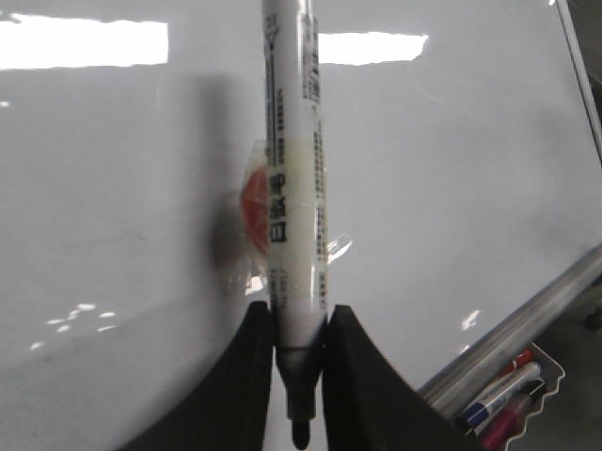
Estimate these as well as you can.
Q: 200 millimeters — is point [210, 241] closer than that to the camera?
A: Yes
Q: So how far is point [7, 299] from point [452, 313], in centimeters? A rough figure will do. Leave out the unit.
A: 19
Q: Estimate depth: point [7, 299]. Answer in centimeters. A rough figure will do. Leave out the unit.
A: 11
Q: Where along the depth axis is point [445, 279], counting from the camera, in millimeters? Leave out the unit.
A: 233
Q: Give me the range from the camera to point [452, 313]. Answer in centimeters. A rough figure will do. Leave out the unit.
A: 23
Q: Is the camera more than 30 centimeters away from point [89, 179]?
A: No
